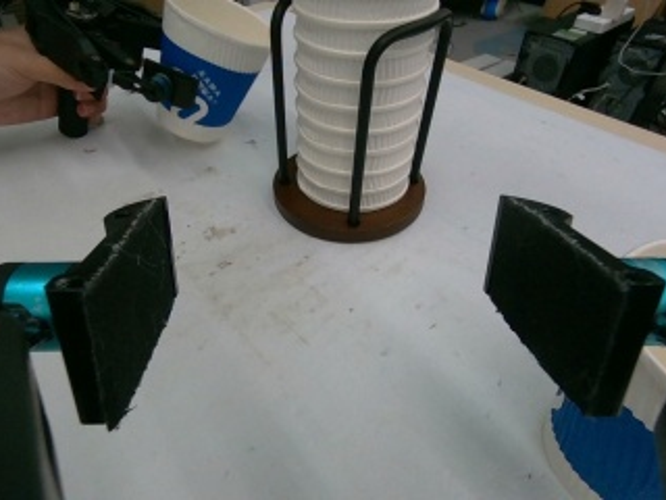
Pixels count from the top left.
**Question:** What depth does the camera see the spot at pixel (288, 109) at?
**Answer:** Approximately 0.425 m

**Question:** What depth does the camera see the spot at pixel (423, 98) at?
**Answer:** Approximately 0.281 m

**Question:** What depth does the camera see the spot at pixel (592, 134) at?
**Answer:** Approximately 0.405 m

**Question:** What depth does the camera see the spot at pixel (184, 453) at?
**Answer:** Approximately 0.191 m

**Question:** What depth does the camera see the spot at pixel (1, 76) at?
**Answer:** Approximately 0.303 m

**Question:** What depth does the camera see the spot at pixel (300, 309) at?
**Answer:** Approximately 0.252 m

